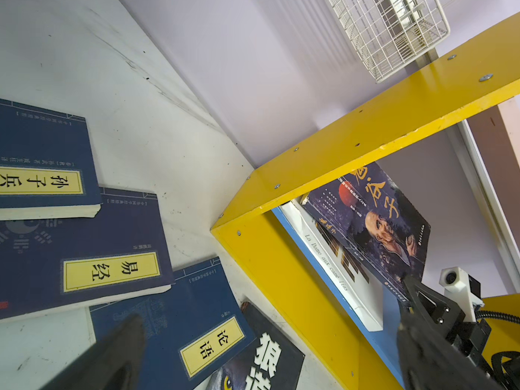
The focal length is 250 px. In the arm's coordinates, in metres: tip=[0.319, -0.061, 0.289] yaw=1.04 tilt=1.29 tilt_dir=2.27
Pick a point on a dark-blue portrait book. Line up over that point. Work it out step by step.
Dark-blue portrait book: pixel (20, 268)
Where the gripper would land: (47, 374)
Gap right in the image ~ -0.059 m
Gap up in the image ~ 0.072 m
Image right, in the arm's axes = (cos(yaw), sin(yaw)) = (cos(1.04), sin(1.04)) = (0.506, 0.862)
Image up, in the arm's axes = (-sin(yaw), cos(yaw)) = (-0.862, 0.506)
Move = gap right * image right + gap up * image up = -0.059 * (0.506, 0.862) + 0.072 * (-0.862, 0.506) = (-0.092, -0.014) m
Target = tip + move = (0.319, -0.061) + (-0.092, -0.014) = (0.227, -0.075) m
Length of the move = sqrt((-0.092)**2 + (-0.014)**2) = 0.093 m
Lined up before moving (within 0.02 m)? 0.093 >= 0.02, so no
